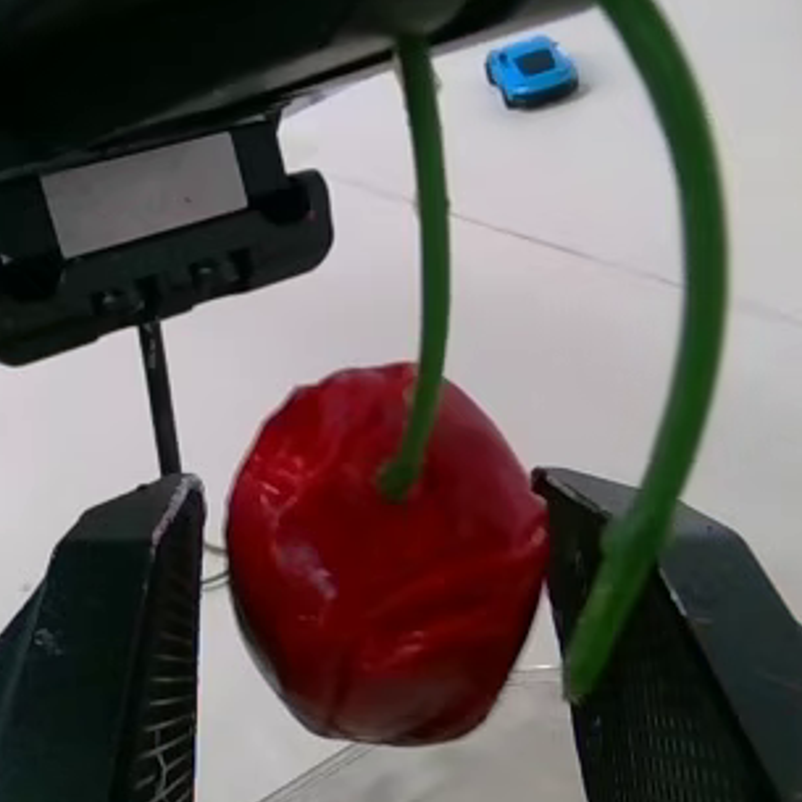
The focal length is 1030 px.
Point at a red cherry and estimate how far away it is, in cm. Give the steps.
Pixel: (385, 611)
Edges: (386, 366), (386, 742)
Span in pixels = 742 - 366 = 376 px
True span ≈ 2.9 cm
Depth = focal length × true span / span in pixels = 1030 × 2.9 / 376 = 7.9 cm
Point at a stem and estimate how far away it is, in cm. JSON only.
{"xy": [401, 471], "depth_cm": 7.5}
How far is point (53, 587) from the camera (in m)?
0.07
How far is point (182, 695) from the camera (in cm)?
8.0
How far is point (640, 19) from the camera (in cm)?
6.6
